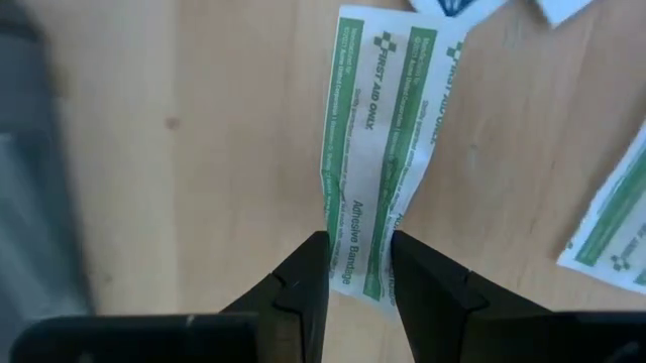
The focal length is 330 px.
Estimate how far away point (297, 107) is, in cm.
11.7
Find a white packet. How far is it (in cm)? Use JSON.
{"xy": [398, 46], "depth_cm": 8.5}
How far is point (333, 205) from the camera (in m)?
0.102
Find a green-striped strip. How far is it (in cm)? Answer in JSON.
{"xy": [422, 35], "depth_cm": 8.3}
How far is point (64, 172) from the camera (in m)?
0.142
